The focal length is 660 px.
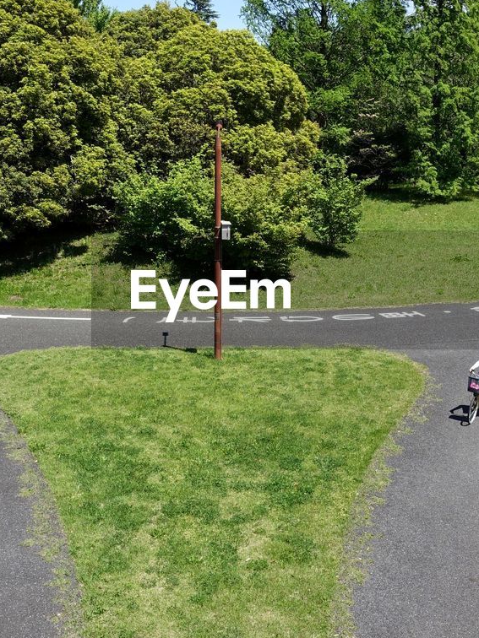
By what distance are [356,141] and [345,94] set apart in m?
7.03

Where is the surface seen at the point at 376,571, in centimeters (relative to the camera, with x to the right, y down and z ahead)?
(204, 378, 1009)

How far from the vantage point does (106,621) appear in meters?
8.87

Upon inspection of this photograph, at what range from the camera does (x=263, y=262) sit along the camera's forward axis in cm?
2801

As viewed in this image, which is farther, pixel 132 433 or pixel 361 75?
pixel 361 75

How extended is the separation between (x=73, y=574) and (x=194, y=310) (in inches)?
634

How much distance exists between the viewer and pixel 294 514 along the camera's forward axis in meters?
11.5

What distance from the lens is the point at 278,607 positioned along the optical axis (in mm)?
9235

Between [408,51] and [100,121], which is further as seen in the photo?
[408,51]

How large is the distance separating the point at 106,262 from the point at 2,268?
4609mm

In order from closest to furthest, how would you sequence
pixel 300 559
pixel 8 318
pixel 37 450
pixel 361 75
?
pixel 300 559 → pixel 37 450 → pixel 8 318 → pixel 361 75

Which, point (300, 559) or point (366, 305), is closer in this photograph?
point (300, 559)

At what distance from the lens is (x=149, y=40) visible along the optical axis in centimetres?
3248

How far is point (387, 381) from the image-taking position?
17.8 meters

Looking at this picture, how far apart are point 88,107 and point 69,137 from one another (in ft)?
5.60

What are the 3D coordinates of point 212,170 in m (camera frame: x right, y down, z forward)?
(-1.20, -6.55, 28.64)

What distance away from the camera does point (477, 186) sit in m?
41.5

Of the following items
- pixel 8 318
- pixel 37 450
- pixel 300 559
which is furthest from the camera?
pixel 8 318

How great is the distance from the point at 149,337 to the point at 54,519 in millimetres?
10944

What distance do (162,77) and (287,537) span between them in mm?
25339

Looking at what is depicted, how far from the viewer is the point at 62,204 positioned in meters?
27.3

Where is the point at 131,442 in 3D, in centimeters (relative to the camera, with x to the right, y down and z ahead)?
(-229, 260, 1388)

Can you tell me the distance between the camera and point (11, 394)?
1644cm
